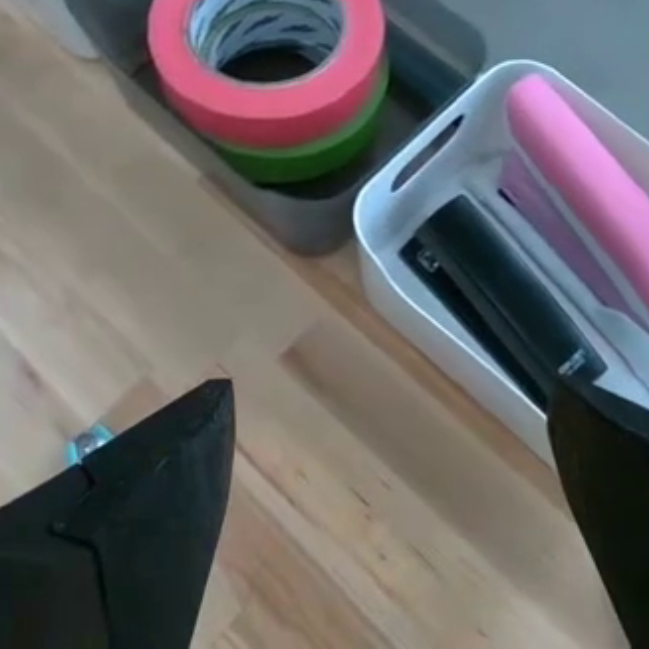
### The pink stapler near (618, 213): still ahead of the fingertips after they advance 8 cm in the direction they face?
yes

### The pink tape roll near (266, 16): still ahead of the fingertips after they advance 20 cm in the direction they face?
yes

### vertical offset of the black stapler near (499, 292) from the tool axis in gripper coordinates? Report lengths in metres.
0.057 m down

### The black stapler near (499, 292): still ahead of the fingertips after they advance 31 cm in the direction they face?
no

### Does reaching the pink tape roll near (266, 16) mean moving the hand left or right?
left

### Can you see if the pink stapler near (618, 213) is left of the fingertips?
no

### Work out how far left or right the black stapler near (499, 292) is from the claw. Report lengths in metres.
0.068 m right

